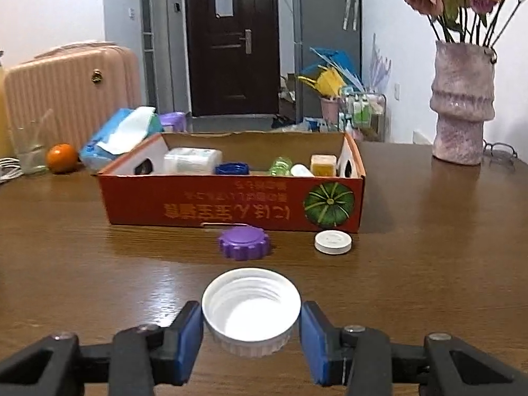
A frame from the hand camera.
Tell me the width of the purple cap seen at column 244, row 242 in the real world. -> Around 5.5 cm across.
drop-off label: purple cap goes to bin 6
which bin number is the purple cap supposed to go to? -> bin 6
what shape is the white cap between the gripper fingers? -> round, like a short cylinder
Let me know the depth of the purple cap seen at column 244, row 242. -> The depth is 41.6 cm.
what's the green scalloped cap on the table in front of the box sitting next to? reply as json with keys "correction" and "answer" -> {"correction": "the scalloped cap is purple, not green", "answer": "a small white cap"}
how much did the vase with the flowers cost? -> can't tell from the photo
